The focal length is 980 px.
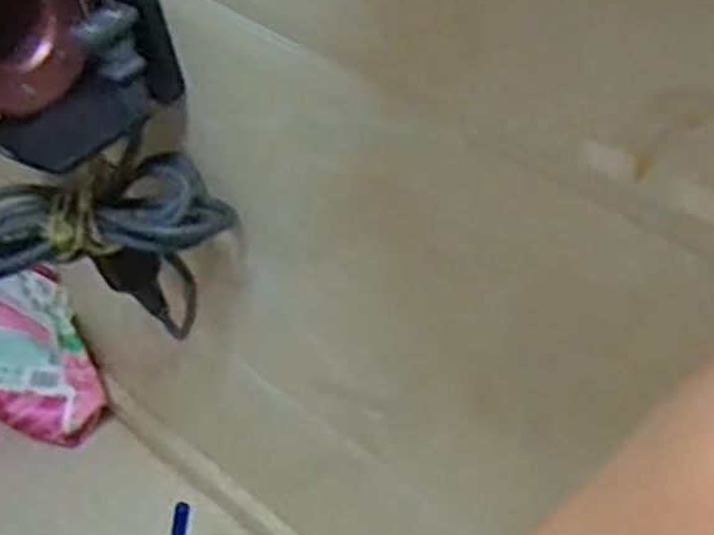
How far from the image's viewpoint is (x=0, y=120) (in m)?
0.471

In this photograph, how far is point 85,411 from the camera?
3.110 feet

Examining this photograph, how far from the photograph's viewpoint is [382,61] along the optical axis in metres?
0.356

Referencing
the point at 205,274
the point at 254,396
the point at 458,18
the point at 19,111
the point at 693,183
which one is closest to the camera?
the point at 693,183

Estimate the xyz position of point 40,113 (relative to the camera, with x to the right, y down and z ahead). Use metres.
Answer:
(-0.150, -0.073, 0.481)

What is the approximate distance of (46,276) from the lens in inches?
35.16

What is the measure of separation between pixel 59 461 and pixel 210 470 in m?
0.159

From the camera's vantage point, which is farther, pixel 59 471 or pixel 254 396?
pixel 59 471

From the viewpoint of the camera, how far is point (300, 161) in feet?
1.479

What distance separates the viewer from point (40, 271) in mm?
894

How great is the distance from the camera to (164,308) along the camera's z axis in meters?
0.639

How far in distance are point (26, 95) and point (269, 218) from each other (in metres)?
0.128

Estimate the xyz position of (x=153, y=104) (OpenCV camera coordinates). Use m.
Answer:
(-0.097, -0.078, 0.483)

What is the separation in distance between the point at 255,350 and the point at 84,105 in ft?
0.693

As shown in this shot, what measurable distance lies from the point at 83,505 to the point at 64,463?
0.162ft

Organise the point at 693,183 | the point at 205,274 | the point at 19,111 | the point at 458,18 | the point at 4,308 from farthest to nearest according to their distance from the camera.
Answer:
the point at 4,308 → the point at 205,274 → the point at 19,111 → the point at 458,18 → the point at 693,183

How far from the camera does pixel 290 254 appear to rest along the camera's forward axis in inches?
20.66

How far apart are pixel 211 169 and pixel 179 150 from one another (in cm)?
1.9

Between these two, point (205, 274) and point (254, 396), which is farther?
point (254, 396)

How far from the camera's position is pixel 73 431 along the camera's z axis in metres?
0.949

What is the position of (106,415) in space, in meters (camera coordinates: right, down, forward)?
(-0.243, 0.144, 0.965)

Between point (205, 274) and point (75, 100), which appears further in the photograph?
point (205, 274)

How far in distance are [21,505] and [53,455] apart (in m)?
0.053
